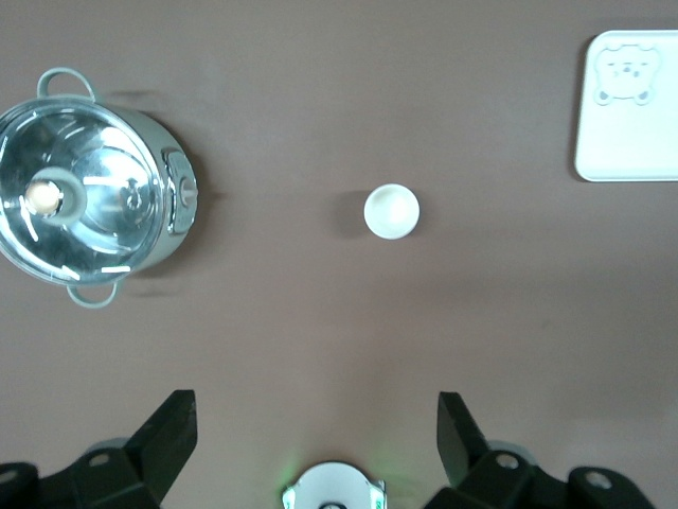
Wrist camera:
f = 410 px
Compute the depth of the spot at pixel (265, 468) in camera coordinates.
Looks like 29.8 in.
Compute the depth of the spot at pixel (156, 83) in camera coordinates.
Looks like 24.4 in.
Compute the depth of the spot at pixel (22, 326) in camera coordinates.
Looks like 27.3 in.
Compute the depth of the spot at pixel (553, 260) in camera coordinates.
Looks like 27.0 in.
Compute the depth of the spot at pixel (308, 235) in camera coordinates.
Looks like 26.4 in.
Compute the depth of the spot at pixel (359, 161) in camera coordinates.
Looks like 25.6 in.
